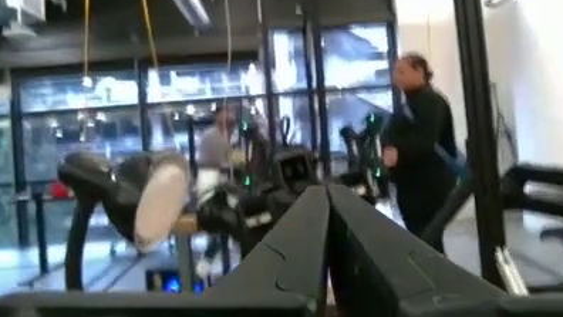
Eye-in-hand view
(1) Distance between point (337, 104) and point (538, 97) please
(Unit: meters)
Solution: 1.69 metres
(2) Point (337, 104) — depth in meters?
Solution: 4.28 metres
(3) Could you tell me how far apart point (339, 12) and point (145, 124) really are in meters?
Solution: 2.10 metres
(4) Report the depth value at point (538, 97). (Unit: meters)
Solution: 3.74 metres
